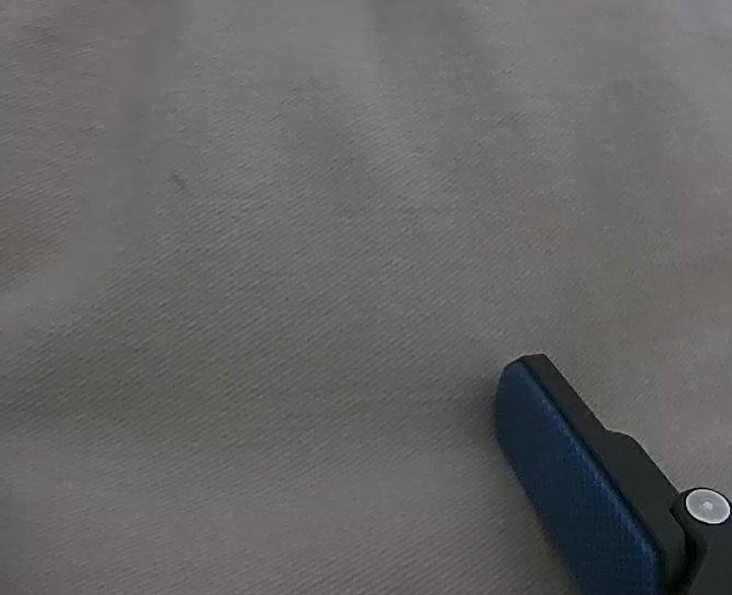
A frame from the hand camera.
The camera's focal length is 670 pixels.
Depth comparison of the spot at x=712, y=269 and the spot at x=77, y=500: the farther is the spot at x=712, y=269.
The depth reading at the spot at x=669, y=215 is 0.12 m.
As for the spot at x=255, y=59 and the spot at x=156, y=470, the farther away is the spot at x=255, y=59.
